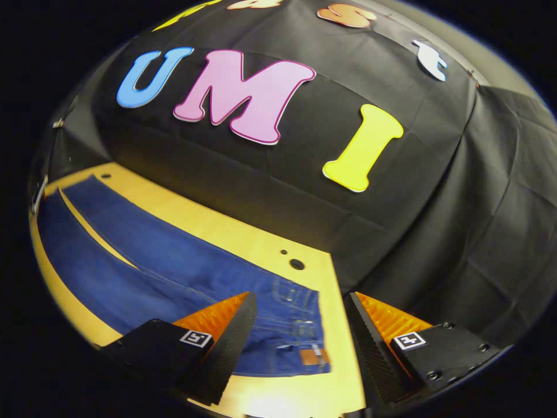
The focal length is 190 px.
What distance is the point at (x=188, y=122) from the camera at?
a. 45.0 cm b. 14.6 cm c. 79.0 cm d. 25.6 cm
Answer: a.
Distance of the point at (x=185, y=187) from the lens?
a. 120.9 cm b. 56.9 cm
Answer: b.
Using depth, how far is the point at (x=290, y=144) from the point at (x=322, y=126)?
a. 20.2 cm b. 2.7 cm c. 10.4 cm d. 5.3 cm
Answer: c.
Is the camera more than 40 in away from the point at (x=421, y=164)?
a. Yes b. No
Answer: b.
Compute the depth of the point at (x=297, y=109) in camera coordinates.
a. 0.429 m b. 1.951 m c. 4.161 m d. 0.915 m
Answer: a.
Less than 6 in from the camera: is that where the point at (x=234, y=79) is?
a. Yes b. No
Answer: b.
